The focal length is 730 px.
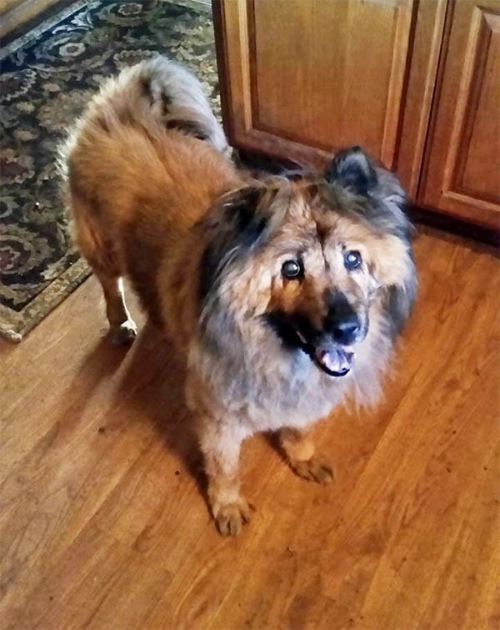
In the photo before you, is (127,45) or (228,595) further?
(127,45)

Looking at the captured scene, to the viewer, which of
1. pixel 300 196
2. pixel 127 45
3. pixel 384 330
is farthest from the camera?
pixel 127 45

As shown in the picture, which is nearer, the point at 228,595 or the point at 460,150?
the point at 228,595

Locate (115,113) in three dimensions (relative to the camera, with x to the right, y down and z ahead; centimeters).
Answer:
(-29, -43, 157)

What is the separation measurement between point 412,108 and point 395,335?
2.43 ft

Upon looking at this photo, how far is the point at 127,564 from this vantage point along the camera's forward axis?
5.04 feet

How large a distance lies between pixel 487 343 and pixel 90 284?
108 centimetres

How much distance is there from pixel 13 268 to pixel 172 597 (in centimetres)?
104

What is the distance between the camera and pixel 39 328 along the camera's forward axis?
76.9 inches

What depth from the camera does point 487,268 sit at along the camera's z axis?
2043mm

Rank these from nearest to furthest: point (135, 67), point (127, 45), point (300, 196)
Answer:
1. point (300, 196)
2. point (135, 67)
3. point (127, 45)

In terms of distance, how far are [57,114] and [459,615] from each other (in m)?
1.98

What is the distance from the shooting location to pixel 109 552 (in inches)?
61.2

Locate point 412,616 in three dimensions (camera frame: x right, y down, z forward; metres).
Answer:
(0.32, 0.60, 1.46)

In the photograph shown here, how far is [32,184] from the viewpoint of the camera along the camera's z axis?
229 cm

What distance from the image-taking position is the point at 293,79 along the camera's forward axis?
1980 millimetres

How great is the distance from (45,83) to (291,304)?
1.85 meters

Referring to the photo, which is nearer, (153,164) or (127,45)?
(153,164)

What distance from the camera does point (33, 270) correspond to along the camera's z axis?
206 cm

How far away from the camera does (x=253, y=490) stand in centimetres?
165

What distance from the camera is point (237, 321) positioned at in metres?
1.20

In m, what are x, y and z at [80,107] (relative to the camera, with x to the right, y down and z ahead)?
(-0.58, -0.71, 2.52)

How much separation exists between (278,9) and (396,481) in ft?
3.92
